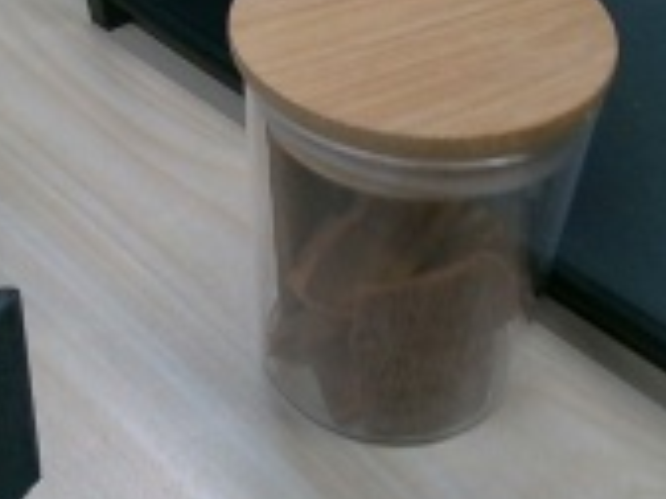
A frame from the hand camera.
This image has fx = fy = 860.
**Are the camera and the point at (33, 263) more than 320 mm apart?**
No.

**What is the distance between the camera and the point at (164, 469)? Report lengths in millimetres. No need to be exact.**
186 mm.

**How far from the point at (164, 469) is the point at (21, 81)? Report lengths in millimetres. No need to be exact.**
155 mm.

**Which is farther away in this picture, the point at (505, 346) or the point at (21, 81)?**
The point at (21, 81).

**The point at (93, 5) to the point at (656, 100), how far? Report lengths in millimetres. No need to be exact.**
191 mm.

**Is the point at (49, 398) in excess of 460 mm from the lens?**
No.

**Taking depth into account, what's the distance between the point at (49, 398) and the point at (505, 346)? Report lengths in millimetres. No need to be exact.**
104 mm.

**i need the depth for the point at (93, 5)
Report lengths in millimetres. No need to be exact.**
301 mm.

